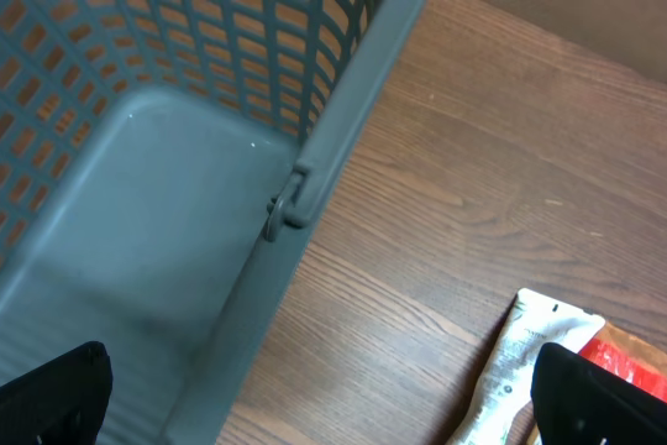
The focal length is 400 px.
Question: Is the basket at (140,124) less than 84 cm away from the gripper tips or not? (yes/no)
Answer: Yes.

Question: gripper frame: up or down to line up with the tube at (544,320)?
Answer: Down.

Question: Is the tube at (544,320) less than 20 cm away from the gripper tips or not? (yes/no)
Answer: No.

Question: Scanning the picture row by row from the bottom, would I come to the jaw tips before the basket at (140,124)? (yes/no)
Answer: Yes.

